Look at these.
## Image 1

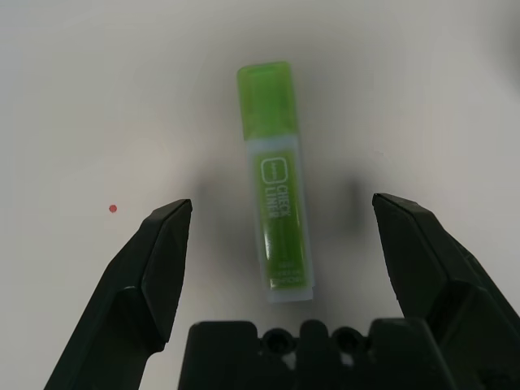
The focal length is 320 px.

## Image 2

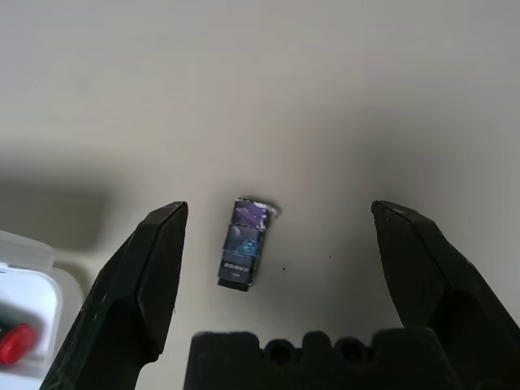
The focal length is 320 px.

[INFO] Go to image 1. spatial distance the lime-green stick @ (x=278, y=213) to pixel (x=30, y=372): 6.3 inches.
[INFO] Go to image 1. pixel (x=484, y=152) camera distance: 5.5 inches.
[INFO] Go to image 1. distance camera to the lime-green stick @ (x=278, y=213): 5.6 inches.
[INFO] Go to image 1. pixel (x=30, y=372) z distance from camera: 6.8 inches.
